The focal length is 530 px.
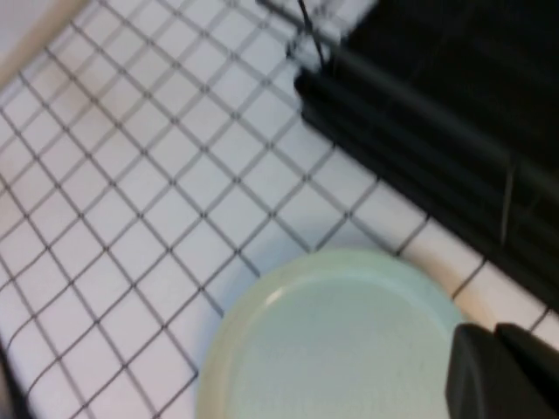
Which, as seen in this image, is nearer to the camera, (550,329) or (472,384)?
(472,384)

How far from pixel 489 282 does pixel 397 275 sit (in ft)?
0.190

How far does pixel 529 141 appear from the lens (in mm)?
383

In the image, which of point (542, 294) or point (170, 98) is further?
point (170, 98)

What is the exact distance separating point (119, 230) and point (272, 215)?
0.134 metres

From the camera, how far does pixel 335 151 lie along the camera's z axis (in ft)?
1.404

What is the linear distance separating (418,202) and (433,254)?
4.2 centimetres

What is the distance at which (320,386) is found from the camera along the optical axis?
1.136 ft

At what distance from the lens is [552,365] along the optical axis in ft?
0.304

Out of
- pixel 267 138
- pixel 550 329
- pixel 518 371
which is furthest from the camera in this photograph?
pixel 267 138

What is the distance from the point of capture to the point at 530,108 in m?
0.395

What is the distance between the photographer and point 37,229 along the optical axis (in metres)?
0.472

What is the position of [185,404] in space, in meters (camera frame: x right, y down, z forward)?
(-0.059, 0.129, 0.363)

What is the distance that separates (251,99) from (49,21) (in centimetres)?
27.9

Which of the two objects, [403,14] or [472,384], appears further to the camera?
[403,14]

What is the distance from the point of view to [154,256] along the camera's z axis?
0.428 metres

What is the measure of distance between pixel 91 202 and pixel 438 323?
0.307m

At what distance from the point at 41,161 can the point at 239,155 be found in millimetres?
203

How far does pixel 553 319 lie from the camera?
0.326m

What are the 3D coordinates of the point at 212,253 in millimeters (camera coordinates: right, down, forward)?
(-47, 30, 416)

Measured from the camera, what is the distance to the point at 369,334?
35.4 cm

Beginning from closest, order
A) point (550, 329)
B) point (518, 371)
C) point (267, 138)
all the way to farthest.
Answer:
point (518, 371), point (550, 329), point (267, 138)

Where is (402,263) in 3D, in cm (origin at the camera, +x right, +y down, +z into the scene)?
(9.0, 3.3, 36.5)
